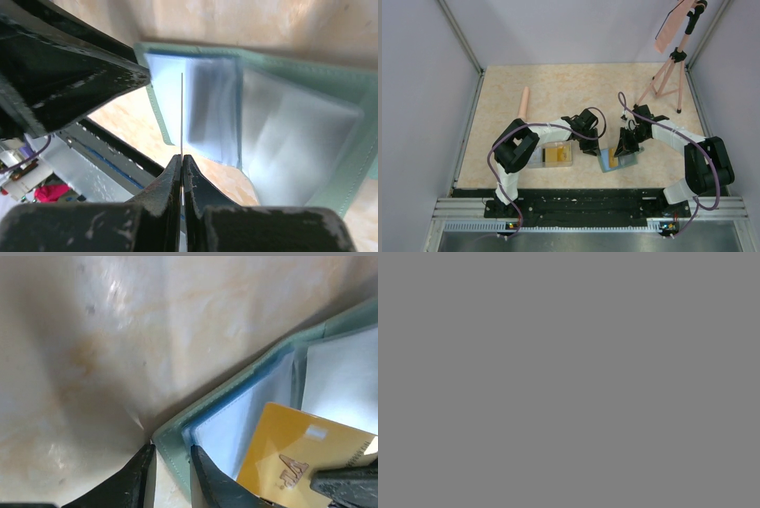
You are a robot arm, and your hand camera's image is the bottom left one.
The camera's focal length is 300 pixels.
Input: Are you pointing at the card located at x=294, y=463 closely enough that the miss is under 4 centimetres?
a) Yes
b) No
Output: b)
